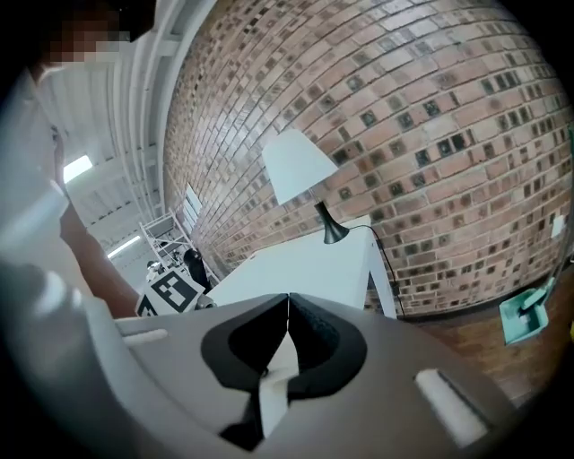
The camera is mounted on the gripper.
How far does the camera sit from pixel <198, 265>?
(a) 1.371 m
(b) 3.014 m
(a)
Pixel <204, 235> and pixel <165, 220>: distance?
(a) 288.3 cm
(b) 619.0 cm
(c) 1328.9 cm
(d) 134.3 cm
(d)
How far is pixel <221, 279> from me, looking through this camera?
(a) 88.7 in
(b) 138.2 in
(a)
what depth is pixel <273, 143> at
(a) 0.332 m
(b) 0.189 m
(a)
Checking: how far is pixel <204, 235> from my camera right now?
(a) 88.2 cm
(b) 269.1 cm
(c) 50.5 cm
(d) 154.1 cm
(d)
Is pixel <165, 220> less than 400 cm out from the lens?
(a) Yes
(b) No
(a)
